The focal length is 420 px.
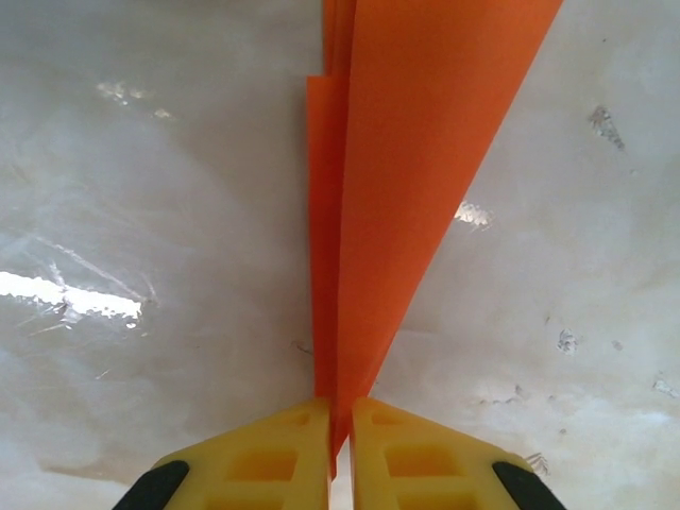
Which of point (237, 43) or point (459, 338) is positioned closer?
point (237, 43)

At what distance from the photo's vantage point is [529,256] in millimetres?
100

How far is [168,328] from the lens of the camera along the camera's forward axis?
88 mm

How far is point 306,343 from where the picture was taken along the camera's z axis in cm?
9.5

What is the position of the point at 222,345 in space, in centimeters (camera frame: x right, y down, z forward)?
(-2.6, 1.9, 9.1)

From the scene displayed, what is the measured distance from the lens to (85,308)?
8.4cm

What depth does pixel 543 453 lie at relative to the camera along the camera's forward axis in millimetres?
118

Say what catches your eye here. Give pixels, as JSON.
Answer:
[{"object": "orange paper", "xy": [414, 138]}]

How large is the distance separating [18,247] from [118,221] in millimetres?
19

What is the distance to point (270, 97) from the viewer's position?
8.0cm

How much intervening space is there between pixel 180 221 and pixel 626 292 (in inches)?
4.37

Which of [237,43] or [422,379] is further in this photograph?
[422,379]

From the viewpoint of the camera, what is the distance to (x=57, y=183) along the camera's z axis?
77mm

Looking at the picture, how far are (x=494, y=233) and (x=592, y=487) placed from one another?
0.090m

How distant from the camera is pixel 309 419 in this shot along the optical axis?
0.079 metres

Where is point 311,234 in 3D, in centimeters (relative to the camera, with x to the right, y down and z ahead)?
(-0.6, -0.5, 8.5)
